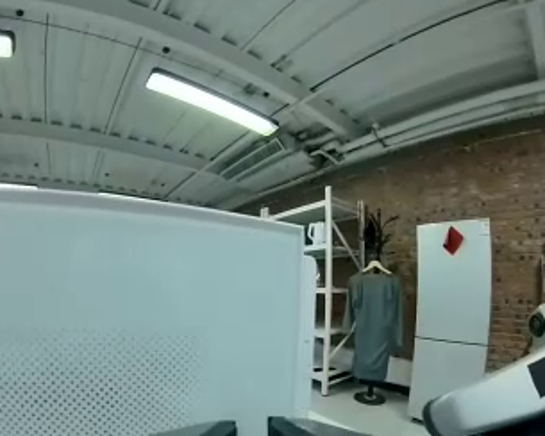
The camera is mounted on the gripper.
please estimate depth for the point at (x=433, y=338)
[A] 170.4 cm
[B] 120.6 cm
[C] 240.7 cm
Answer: A
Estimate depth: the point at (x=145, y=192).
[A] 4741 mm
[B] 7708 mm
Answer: A
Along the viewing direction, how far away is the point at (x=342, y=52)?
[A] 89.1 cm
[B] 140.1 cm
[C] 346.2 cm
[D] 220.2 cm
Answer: D
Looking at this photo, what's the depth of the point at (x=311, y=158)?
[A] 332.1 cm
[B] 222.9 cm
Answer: A
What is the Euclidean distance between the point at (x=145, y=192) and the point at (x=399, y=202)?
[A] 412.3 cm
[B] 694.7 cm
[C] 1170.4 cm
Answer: A
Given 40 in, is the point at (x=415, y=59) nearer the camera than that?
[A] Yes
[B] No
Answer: B
